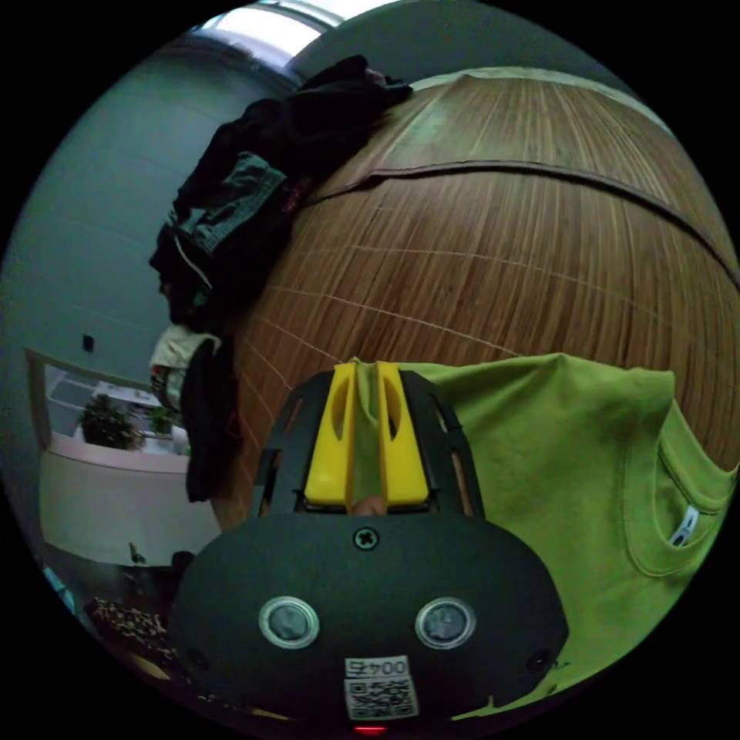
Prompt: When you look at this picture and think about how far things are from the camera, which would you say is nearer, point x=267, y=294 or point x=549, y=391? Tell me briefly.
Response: Point x=549, y=391, by the look of it.

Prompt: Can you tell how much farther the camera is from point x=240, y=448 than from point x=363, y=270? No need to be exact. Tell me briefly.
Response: 4 inches farther.

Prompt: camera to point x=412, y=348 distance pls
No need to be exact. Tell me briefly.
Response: Looks like 6 inches.

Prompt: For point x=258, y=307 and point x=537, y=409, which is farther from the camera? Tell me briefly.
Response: That would be point x=258, y=307.

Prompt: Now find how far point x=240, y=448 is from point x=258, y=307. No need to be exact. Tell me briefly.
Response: Somewhere around 10 inches.

